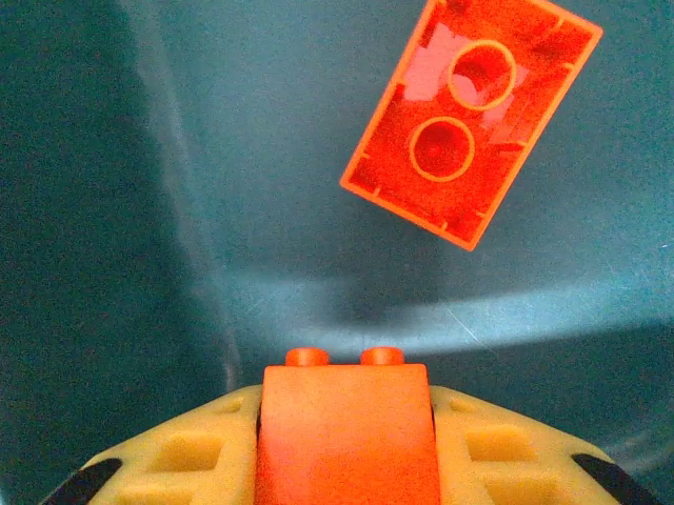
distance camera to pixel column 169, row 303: 4.3 inches
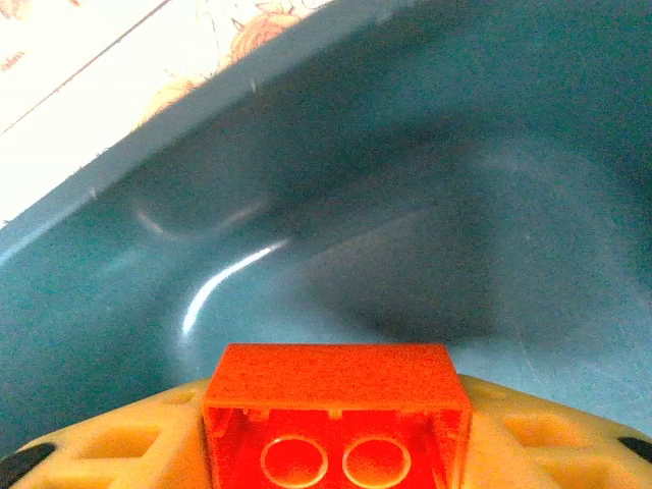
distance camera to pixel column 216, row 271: 4.5 inches
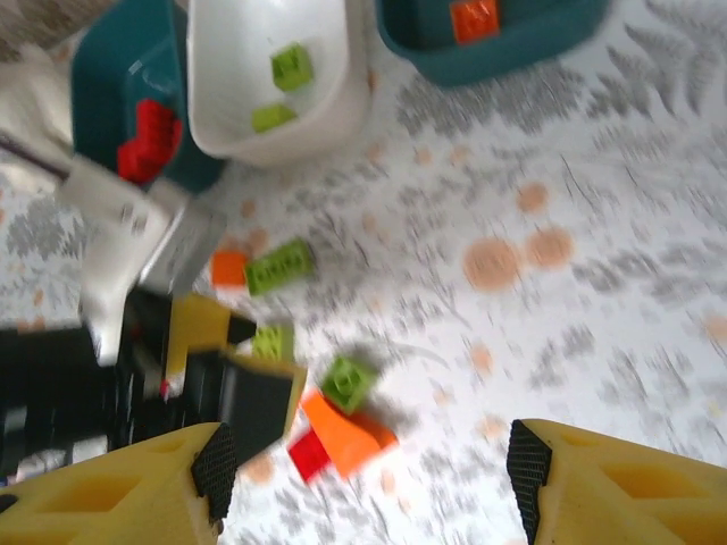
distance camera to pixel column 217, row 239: 8.0 inches
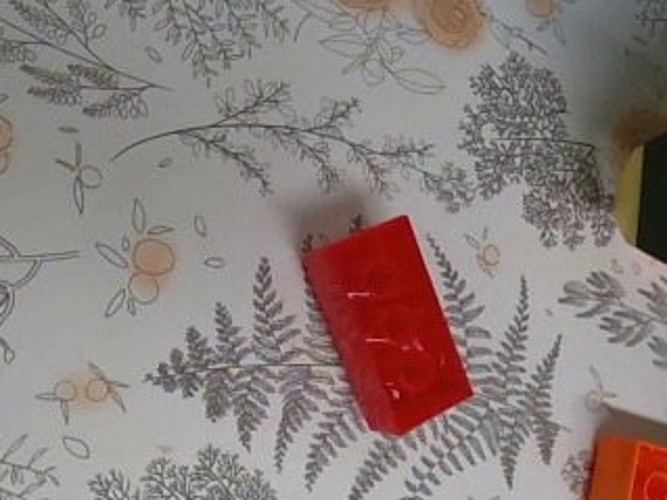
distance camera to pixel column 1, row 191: 9.1 inches
